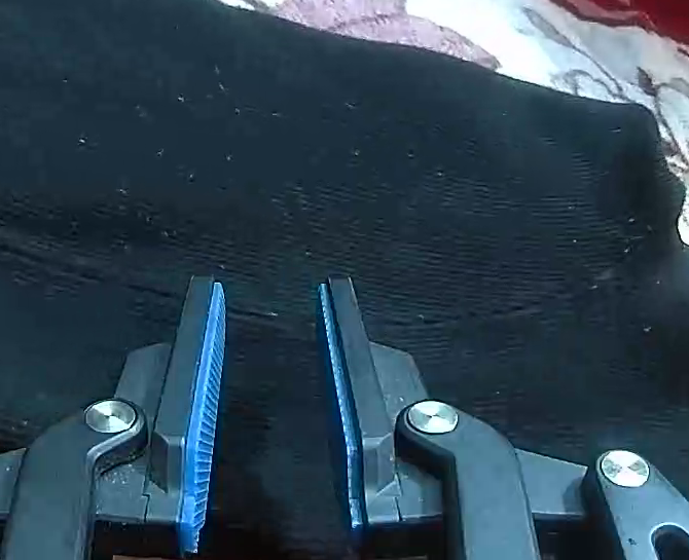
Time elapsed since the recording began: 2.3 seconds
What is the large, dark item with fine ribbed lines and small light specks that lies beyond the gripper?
A piece of dark fabric, possibly a garment.
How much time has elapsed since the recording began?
2.3 seconds.
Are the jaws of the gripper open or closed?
Open.
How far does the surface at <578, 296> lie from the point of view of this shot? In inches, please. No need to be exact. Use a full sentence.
The scene depth at the surface at <578, 296> is 6 inches.
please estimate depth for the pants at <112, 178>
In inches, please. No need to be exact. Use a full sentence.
The camera sees the pants at <112, 178> at a depth of 5 inches.
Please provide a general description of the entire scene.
A gripper with two blue-padded jaws is positioned over a large piece of dark fabric dotted with light specks. Behind the fabric, a white cloth with a pink and grey floral pattern is partly visible, along with a red area in the upper right corner.
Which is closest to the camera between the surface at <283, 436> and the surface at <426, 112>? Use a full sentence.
Of the surface at <426, 112> and the surface at <283, 436>, the one nearer the lens is the surface at <283, 436>.
